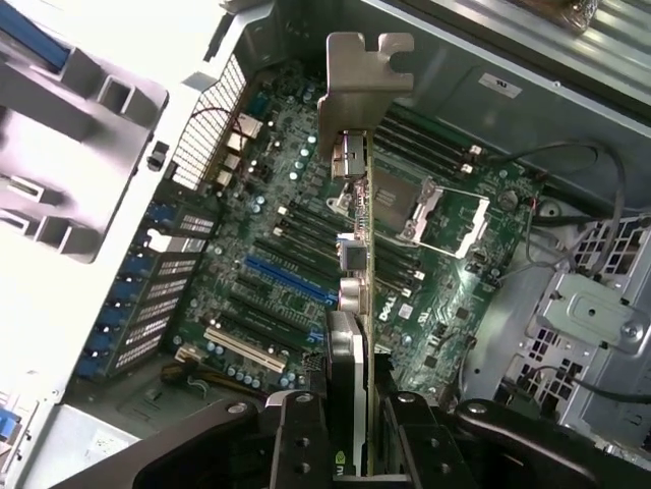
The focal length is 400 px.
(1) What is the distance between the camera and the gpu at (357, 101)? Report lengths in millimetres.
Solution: Its depth is about 120 mm.
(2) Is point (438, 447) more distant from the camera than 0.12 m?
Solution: no
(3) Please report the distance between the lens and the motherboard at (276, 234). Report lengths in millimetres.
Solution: The camera is 394 mm from the motherboard at (276, 234).
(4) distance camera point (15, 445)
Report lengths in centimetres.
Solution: 26.4 cm or so.
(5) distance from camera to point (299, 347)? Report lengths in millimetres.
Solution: Depth: 406 mm.
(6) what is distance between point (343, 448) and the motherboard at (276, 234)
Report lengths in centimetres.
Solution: Around 28.7 cm, point to point.
